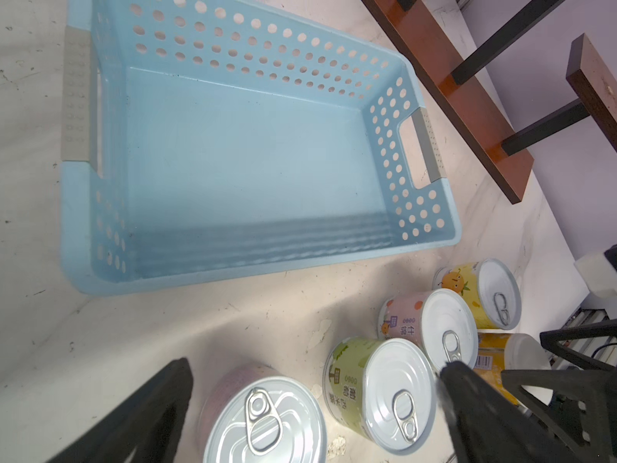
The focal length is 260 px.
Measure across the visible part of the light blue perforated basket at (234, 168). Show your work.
True size: about 29.4 cm
Edges: (61, 147), (435, 147)
Size in the image = 435 - 61 = 374 px
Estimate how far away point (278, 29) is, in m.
0.238
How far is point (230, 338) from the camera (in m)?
0.216
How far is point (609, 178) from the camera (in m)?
0.495
